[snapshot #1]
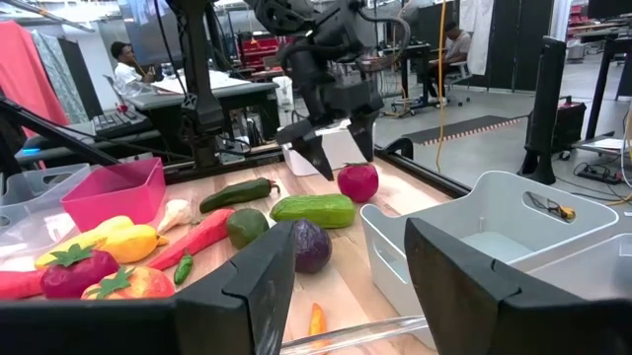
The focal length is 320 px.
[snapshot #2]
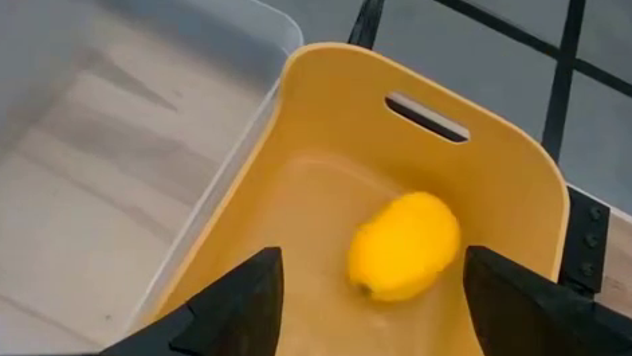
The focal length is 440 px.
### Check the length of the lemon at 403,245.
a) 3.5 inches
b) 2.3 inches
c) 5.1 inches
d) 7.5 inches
b) 2.3 inches

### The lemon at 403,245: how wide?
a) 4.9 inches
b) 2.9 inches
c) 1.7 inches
c) 1.7 inches

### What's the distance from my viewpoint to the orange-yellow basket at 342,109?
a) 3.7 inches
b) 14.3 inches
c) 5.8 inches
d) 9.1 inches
d) 9.1 inches

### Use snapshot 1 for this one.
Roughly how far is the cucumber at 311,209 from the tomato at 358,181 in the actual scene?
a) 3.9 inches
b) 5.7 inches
a) 3.9 inches

